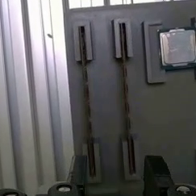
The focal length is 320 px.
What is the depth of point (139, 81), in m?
0.302
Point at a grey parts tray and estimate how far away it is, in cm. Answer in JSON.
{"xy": [178, 138], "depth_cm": 30.5}
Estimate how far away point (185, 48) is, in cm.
29.0
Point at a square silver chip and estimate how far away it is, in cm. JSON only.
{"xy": [178, 48], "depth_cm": 29.0}
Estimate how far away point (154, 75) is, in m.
0.295
